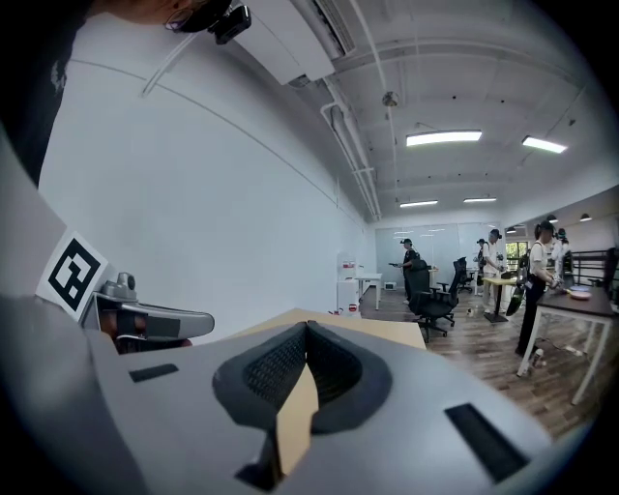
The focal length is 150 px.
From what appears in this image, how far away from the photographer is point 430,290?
6.873ft

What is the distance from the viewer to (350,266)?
2129 mm

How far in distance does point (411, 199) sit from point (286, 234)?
4946mm

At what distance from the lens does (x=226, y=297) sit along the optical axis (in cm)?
71.5

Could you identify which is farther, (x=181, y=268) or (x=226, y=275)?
(x=226, y=275)

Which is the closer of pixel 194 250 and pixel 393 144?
pixel 194 250

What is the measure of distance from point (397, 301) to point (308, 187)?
3.491 metres

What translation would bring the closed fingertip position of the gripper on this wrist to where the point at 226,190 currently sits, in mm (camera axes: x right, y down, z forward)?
(-461, -380, 623)

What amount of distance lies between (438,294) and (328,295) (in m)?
1.731

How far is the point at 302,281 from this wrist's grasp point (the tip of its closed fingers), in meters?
1.286

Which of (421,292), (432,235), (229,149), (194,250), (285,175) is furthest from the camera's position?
(432,235)

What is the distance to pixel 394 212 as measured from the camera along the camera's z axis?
457.6 centimetres

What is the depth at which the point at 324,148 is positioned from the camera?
198.7cm

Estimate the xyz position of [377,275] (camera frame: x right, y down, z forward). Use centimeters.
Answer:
(159.0, 61.6, 320.9)

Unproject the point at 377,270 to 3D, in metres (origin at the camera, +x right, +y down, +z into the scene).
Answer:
(2.345, 0.742, 4.744)

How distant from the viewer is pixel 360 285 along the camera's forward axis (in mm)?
3418

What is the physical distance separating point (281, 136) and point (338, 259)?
174.4cm

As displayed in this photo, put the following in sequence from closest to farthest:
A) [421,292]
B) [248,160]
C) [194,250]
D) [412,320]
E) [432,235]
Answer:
1. [194,250]
2. [248,160]
3. [421,292]
4. [412,320]
5. [432,235]

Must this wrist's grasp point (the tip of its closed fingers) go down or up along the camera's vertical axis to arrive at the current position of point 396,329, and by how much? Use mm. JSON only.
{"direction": "down", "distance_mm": 440}

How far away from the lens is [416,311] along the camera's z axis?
1608 mm

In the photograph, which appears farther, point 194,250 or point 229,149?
point 229,149

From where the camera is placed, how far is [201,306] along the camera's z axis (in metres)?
0.589

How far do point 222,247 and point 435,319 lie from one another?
306.5 cm

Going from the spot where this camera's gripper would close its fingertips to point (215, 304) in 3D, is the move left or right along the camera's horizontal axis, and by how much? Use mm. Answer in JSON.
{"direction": "left", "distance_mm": 481}

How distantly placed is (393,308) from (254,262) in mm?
3083

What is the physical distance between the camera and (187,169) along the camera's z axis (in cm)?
52.7

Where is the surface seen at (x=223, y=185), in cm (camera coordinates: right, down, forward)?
(-47.9, -35.6, 71.1)
